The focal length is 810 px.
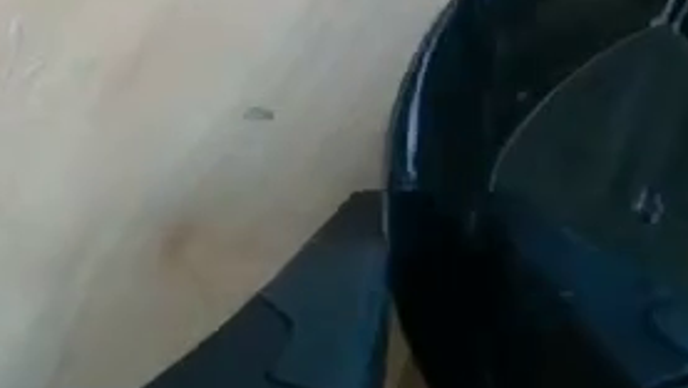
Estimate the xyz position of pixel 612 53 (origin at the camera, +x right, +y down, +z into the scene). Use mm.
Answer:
(37, -20, 110)

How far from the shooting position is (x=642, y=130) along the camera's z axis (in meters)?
0.111

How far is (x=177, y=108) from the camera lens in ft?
0.355

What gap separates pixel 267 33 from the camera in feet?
0.368

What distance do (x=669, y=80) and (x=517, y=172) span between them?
0.087 ft

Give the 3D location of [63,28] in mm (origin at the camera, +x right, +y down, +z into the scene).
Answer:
(-37, -22, 106)

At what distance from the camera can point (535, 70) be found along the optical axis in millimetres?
107

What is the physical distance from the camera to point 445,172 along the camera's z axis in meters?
0.101

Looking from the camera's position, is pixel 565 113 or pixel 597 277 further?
pixel 565 113

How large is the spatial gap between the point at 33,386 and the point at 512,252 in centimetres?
5.9

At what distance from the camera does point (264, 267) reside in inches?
4.27

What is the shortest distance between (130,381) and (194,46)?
44mm

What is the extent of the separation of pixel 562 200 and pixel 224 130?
46mm

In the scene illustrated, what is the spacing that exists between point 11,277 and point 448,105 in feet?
0.189

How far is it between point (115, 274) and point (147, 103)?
0.022 metres

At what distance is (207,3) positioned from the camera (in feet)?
0.363

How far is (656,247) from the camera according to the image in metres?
0.110

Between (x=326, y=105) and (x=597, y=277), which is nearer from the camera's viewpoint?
(x=597, y=277)

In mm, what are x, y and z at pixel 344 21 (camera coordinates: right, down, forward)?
(0, -25, 115)

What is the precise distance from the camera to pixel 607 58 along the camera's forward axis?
11.0 cm
